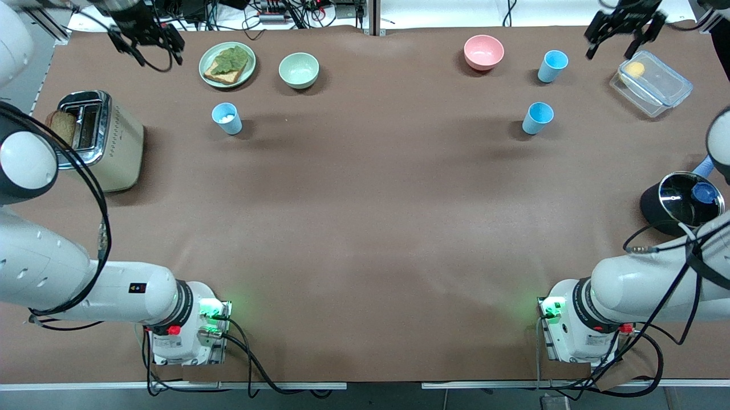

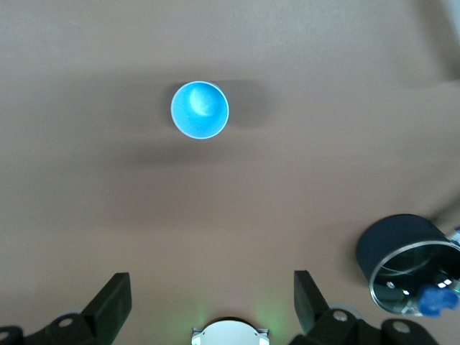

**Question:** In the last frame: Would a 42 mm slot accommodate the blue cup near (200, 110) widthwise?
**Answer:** no

